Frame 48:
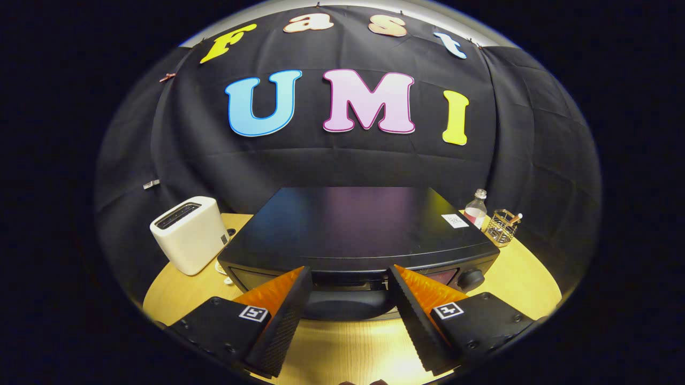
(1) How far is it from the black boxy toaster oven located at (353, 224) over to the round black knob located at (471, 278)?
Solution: 17.3 cm
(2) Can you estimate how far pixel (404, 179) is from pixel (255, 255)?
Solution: 67.8 cm
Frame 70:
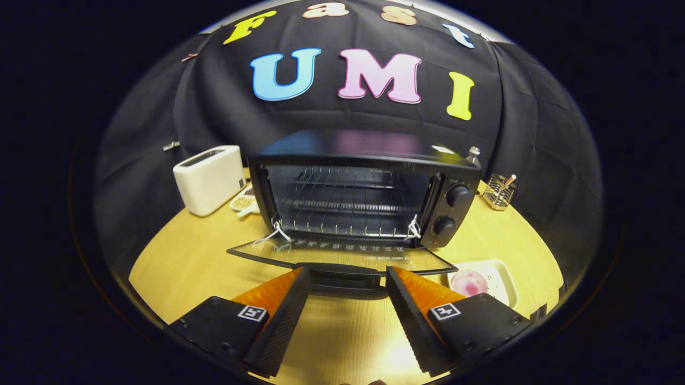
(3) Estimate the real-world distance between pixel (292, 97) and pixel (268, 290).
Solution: 77.0 cm
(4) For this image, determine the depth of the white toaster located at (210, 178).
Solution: 35.7 cm
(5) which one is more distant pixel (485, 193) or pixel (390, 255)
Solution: pixel (485, 193)
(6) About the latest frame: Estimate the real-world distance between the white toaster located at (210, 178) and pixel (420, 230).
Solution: 50.9 cm
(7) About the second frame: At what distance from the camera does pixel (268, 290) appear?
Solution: 9.5 cm
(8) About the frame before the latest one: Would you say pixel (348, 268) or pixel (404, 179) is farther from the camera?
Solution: pixel (404, 179)
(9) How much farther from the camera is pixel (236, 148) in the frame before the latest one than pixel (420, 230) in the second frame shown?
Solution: 30.0 cm
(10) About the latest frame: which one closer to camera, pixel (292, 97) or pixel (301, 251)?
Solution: pixel (301, 251)
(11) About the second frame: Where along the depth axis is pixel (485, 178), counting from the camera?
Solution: 84.9 cm
